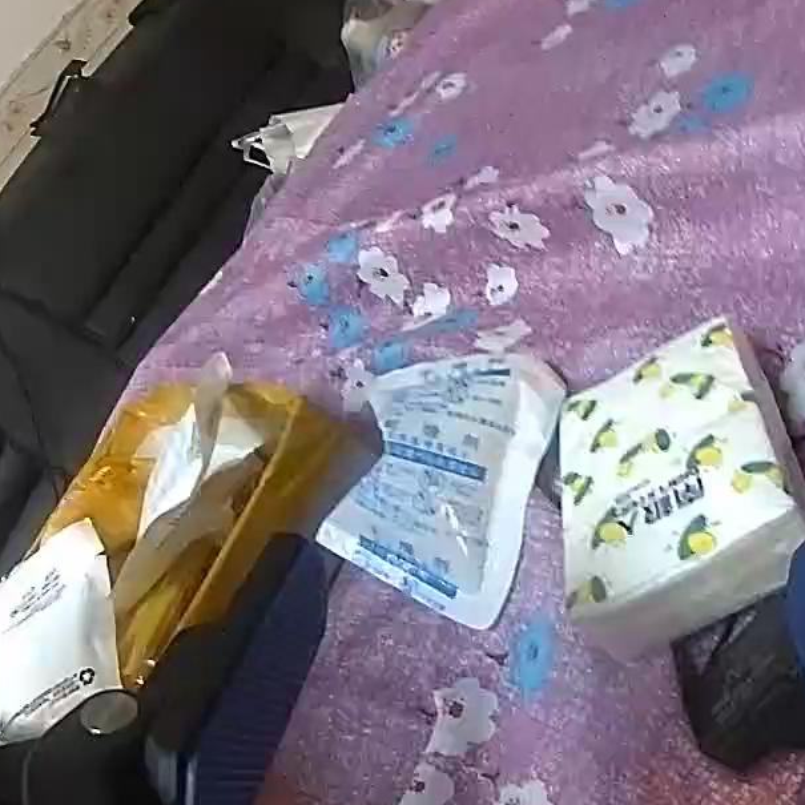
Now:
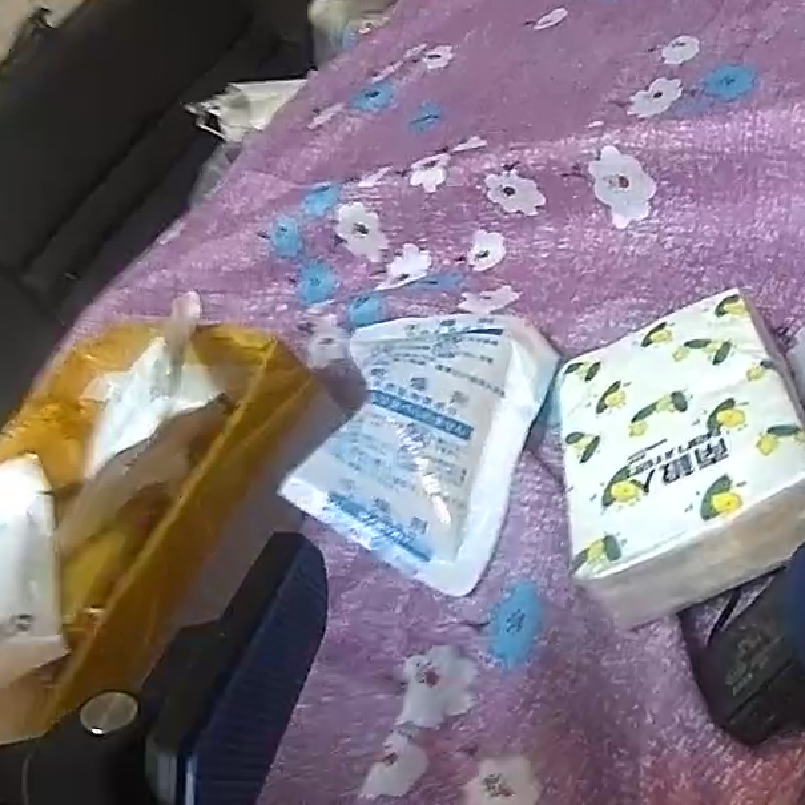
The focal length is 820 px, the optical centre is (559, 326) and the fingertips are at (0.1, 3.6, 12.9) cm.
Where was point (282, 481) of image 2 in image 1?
[317, 528]
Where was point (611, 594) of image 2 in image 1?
[605, 629]
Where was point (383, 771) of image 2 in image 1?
[413, 798]
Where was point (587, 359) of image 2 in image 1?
[586, 397]
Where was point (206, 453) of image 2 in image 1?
[246, 505]
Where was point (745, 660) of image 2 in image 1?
[730, 690]
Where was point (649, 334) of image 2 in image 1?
[642, 369]
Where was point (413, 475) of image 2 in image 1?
[432, 518]
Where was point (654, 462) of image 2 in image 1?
[638, 503]
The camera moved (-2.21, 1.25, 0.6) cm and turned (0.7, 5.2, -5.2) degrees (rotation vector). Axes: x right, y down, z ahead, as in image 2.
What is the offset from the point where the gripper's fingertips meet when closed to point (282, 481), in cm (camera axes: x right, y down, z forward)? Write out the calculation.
Same point in image 1: (317, 528)
Lens distortion: noticeable, but triangulation still works here
Without the rotation = (317, 528) rotated by (-0.7, -5.2, 5.2) degrees = (214, 518)
Parallax in x = 214 - 282 = -68 px
Pixels from centre = 214 - 559 = -345 px
Depth = (focal length × move right - pixels from centre × move ahead) / parallax = (820 × (-2.21) - (-345) × 0.6) / (-68) = (-1812.2 - (-207)) / (-68) = -1605.2 / (-68) = 23.6 cm
Right of the camera ≈ -8.4 cm
Down from the camera ≈ 4.7 cm
From the fingertips = (right, down, depth) - fingertips = (-8.4, 4.7, 23.6) - (0.1, 3.6, 12.9) = (-8.5, 1.1, 10.7) cm
If I closed now, would that point be between the fingertips? no
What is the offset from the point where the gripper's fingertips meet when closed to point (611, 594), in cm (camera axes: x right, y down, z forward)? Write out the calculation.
Same point in image 1: (605, 629)
Lens distortion: small
Without the rotation = (605, 629) rotated by (-0.7, -5.2, 5.2) degrees = (502, 640)
Parallax in x = 502 - 611 = -109 px
Pixels from centre = 502 - 559 = -57 px
Depth = (focal length × move right - pixels from centre × move ahead) / parallax = (820 × (-2.21) - (-57) × 0.6) / (-109) = (-1812.2 - (-34.2)) / (-109) = -1778 / (-109) = 16.3 cm
Right of the camera ≈ 1.1 cm
Down from the camera ≈ 5.5 cm
From the fingertips = (right, down, depth) - fingertips = (1.1, 5.5, 16.3) - (0.1, 3.6, 12.9) = (1.0, 1.9, 3.4) cm
If I closed now, would that point be between the fingertips? no
